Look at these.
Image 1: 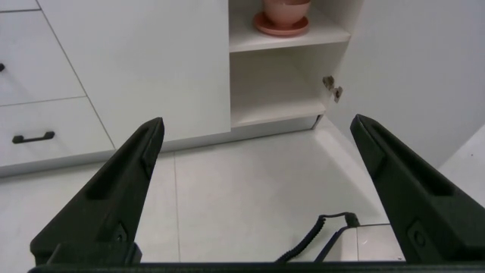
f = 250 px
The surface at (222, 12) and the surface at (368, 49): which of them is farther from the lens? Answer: The surface at (368, 49)
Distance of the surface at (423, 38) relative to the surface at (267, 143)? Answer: 22 inches
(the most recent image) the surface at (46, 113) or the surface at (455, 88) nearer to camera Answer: The surface at (455, 88)
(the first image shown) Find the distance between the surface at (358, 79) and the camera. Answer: 28 inches
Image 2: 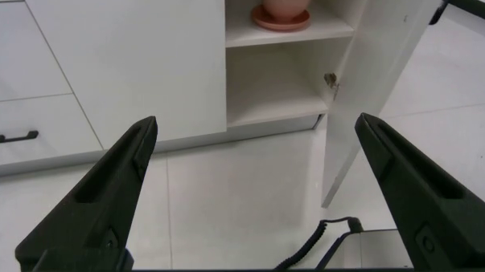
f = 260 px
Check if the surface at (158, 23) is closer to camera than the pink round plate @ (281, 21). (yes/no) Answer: Yes
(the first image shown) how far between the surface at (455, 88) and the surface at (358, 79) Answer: 10 inches
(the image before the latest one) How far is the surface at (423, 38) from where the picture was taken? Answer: 21 inches
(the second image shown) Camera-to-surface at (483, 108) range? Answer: 48 inches
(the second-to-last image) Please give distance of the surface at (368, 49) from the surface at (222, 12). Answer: 16 inches
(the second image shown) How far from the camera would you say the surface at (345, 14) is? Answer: 29 inches
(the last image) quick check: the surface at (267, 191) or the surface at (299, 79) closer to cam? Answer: The surface at (267, 191)
